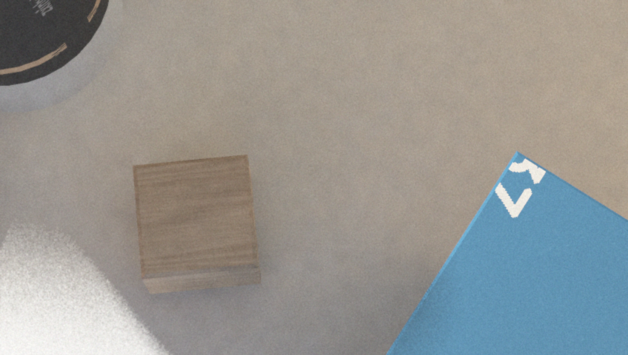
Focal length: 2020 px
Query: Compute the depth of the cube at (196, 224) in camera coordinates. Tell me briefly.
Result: The cube at (196, 224) is at a depth of 27 in.
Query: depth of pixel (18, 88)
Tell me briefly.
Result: The estimated depth of pixel (18, 88) from the camera is 28 in.
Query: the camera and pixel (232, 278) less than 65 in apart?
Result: Yep.
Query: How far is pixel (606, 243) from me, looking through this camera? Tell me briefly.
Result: The distance from the camera to pixel (606, 243) is 21 in.
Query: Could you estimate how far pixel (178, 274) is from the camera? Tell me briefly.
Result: In this image, the depth of pixel (178, 274) is roughly 27 in.
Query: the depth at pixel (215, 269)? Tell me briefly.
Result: The distance between the lens and pixel (215, 269) is 27 in.
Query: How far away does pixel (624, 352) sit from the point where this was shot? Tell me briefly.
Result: Measured from the camera, pixel (624, 352) is 20 in away.
